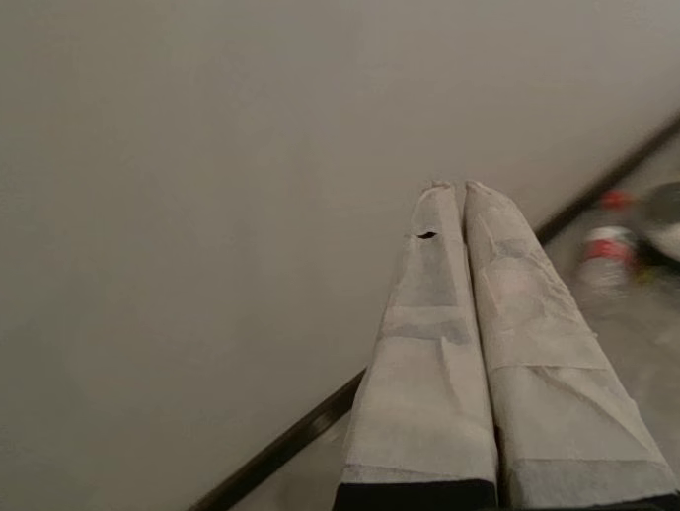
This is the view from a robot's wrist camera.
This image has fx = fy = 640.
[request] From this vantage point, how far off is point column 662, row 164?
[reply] That's 104.6 cm.
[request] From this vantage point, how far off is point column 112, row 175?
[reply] That's 46.1 cm.
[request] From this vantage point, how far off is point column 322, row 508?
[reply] That's 76.0 cm.
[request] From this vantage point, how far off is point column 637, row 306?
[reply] That's 87.6 cm.
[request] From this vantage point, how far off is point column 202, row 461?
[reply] That's 72.8 cm.
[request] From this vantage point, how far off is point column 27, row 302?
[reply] That's 47.9 cm.
